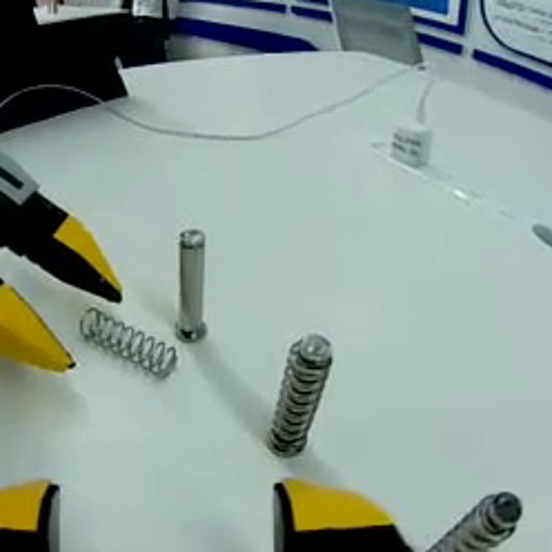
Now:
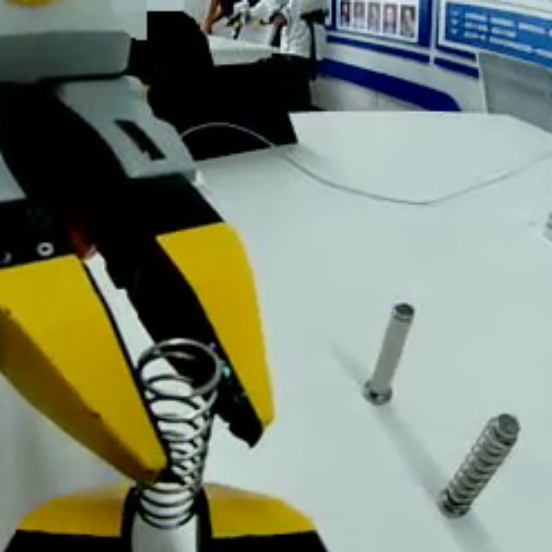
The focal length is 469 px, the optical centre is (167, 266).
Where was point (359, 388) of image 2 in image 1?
[170, 328]
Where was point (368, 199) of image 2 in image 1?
[195, 139]
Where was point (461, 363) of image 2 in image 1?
[290, 290]
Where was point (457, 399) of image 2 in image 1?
[284, 328]
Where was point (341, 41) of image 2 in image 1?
out of view
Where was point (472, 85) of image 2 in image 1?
[327, 28]
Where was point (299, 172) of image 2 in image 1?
[127, 123]
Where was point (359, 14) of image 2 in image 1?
out of view
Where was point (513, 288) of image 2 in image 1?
[352, 209]
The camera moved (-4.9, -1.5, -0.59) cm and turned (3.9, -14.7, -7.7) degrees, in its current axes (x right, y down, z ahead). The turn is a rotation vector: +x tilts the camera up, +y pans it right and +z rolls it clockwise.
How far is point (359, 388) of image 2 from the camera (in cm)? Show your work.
Match in image 1: (170, 328)
Lens distortion: too large to triangulate
Depth by eye ≈ 23.8 cm
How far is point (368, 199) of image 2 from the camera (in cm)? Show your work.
Match in image 1: (195, 139)
Lens distortion: too large to triangulate
Depth by eye ≈ 45.7 cm
